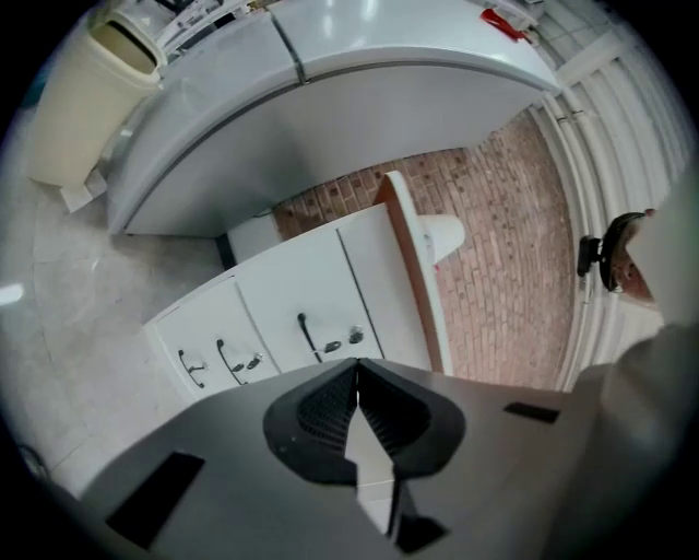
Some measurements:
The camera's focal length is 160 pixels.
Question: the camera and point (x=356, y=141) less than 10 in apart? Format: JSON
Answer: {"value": false}

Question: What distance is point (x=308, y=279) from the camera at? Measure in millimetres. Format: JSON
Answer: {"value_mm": 247}

